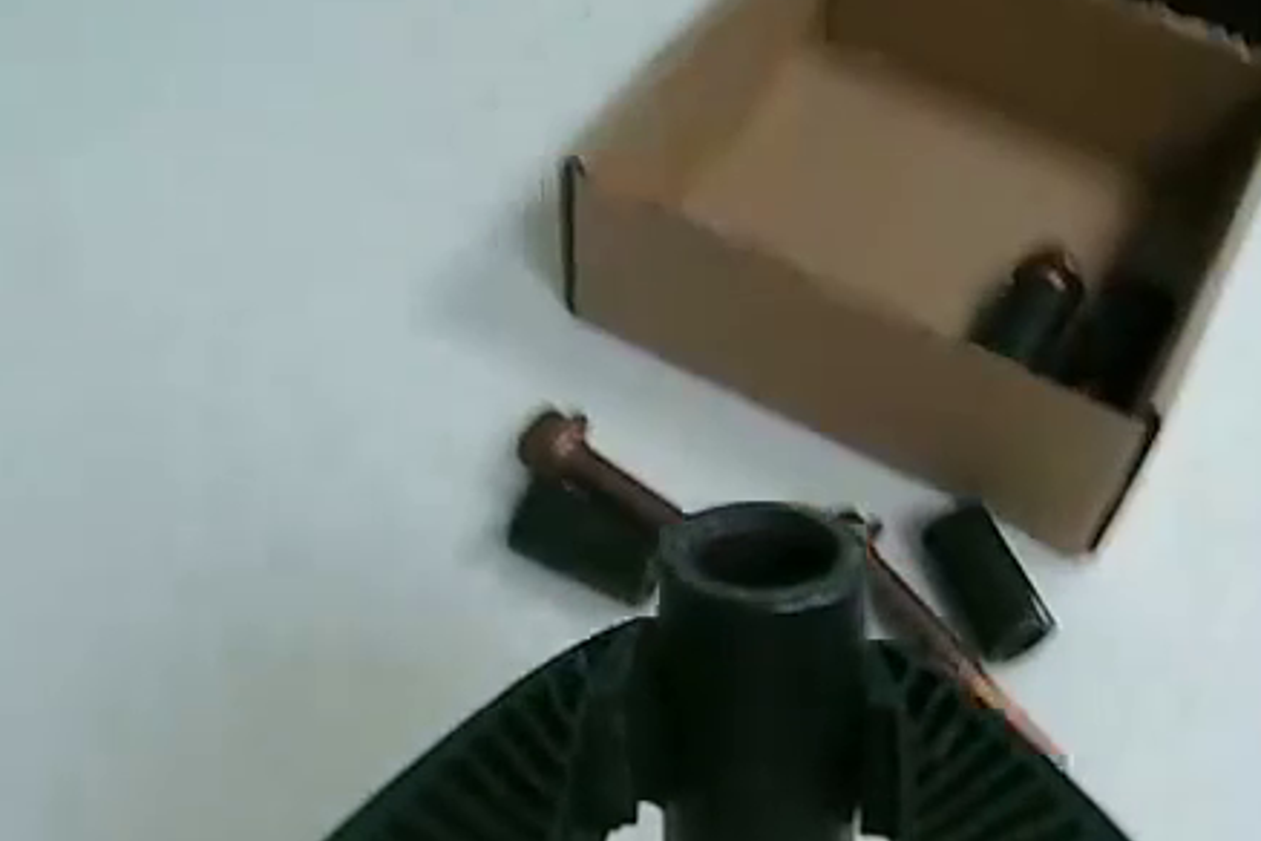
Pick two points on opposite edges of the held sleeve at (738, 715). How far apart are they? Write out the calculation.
Real size: about 2.1 cm
Edge pixels: (654, 715), (868, 715)
Size in pixels = 868 - 654 = 214 px
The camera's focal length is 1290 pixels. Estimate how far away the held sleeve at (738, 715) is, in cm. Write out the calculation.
Depth = focal length * real size / size in pixels = 1290 * 2.1 / 214 = 12.7 cm
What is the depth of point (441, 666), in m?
0.280
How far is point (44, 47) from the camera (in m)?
0.381
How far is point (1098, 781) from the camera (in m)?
0.283
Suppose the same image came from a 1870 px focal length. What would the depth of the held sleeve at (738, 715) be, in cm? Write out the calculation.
Depth = focal length * real size / size in pixels = 1870 * 2.1 / 214 = 18.4 cm
